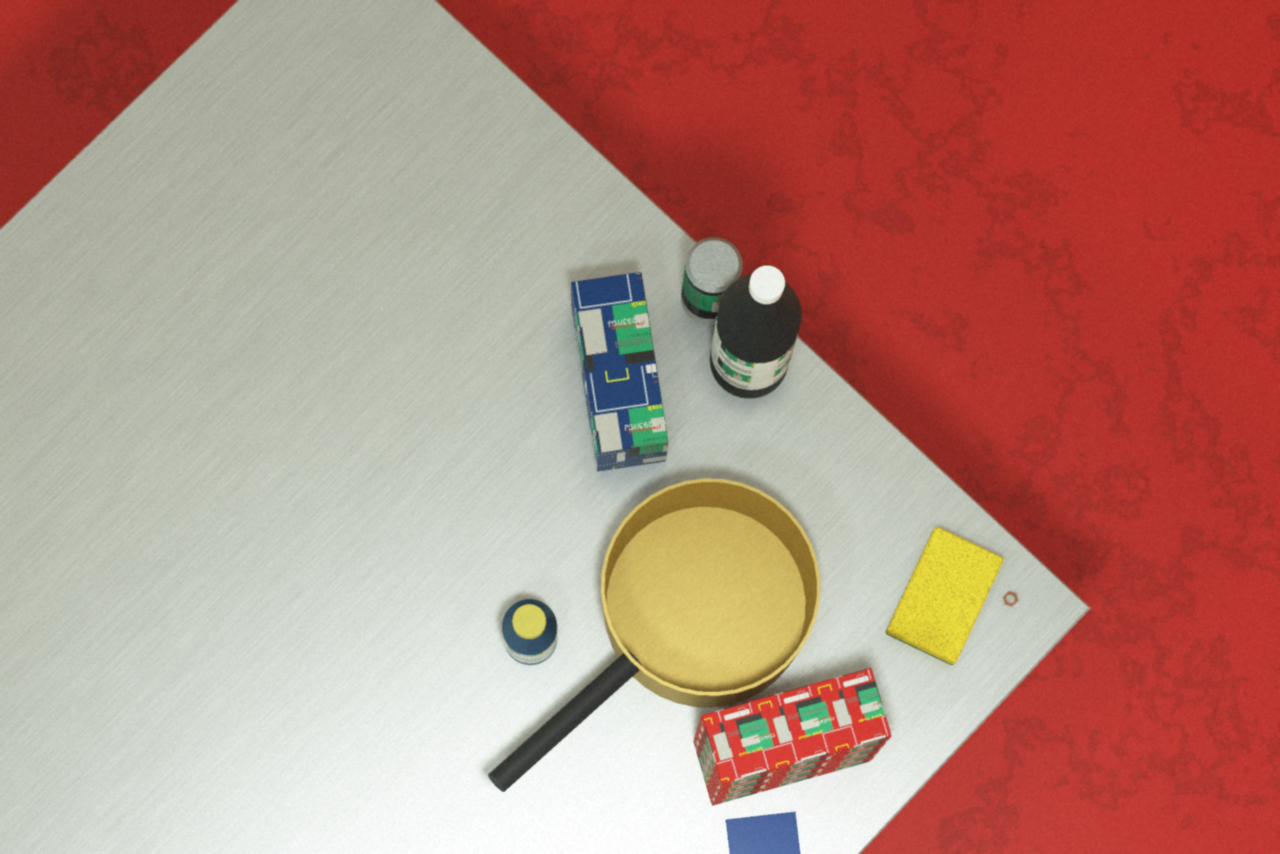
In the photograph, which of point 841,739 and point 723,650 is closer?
point 841,739

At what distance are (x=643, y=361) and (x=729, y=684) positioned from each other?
1.031 ft

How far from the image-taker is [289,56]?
3259mm

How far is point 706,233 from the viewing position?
4018 millimetres

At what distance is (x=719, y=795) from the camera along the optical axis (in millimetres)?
3022

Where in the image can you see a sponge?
(944,596)

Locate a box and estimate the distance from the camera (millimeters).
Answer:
(791, 736), 2923 millimeters

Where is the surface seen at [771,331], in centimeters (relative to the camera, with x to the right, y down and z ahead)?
(11.8, -8.5, 299.1)

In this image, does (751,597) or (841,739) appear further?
(751,597)

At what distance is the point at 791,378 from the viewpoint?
3204 millimetres

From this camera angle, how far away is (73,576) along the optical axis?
124.04 inches

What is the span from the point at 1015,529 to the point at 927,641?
2.776 ft

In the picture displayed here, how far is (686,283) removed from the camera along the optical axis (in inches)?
122.75

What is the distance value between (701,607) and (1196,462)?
1026mm

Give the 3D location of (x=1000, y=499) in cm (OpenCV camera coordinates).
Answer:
(42.6, 8.6, 395.9)

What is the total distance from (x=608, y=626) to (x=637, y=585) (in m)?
0.115

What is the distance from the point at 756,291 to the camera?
9.549 feet

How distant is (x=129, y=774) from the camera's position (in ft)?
10.216

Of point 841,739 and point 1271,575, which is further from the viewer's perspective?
point 1271,575
